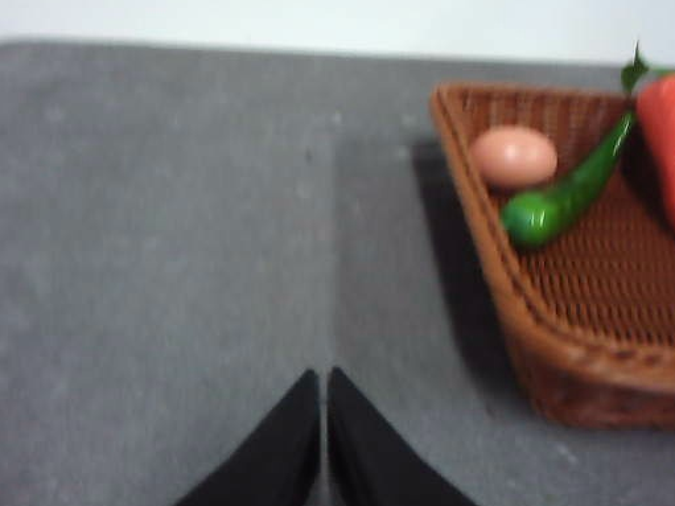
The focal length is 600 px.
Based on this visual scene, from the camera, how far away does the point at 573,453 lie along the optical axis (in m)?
0.259

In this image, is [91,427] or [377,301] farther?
[377,301]

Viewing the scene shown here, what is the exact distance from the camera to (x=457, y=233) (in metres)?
0.397

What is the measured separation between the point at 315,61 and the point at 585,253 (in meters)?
0.418

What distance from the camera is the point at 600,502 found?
24.0 centimetres

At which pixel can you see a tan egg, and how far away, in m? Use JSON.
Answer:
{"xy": [514, 157], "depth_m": 0.405}

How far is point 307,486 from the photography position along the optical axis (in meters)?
0.101

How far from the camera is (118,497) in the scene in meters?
0.227

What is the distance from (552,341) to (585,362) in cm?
1.3

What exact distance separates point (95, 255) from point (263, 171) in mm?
148

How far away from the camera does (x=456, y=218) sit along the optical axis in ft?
1.351

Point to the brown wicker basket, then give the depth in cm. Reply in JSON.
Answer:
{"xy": [580, 334], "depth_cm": 21.9}

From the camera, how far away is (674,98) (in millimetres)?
405

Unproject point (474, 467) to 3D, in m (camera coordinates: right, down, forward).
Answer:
(0.056, 0.088, 0.249)

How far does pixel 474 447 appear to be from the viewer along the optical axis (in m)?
0.258

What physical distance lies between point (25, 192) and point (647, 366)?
379 mm

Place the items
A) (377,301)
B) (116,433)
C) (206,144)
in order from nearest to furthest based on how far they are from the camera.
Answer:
(116,433)
(377,301)
(206,144)

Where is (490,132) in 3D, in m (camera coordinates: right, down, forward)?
(0.107, -0.084, 0.422)

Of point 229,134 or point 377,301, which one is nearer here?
point 377,301

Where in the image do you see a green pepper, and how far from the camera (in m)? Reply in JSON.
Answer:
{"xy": [566, 196], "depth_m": 0.364}
